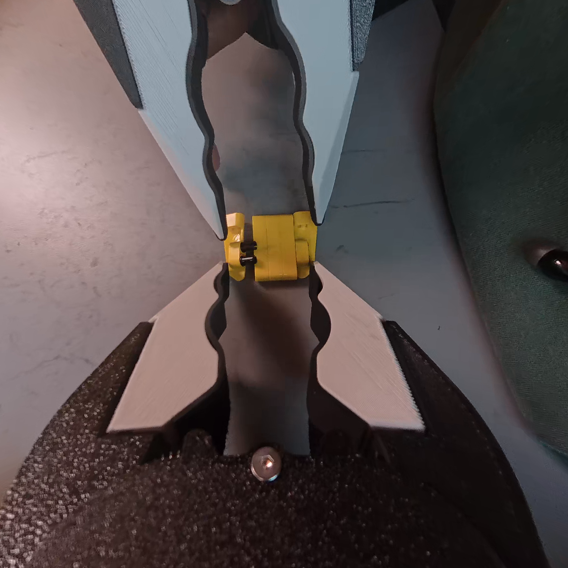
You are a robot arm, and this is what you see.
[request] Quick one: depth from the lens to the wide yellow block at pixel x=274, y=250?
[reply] 15.0 cm.
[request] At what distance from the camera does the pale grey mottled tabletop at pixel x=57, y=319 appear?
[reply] 14.3 cm.
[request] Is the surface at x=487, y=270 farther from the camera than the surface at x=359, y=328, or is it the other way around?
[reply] The surface at x=487, y=270.
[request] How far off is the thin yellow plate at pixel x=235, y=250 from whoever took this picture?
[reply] 14.6 cm.
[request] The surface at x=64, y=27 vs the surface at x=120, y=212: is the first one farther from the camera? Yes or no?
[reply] Yes.
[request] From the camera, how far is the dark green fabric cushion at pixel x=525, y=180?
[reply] 14.1 cm.
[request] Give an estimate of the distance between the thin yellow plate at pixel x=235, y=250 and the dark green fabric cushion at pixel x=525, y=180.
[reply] 15.0 cm.
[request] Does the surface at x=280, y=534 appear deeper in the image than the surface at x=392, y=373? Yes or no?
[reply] No.
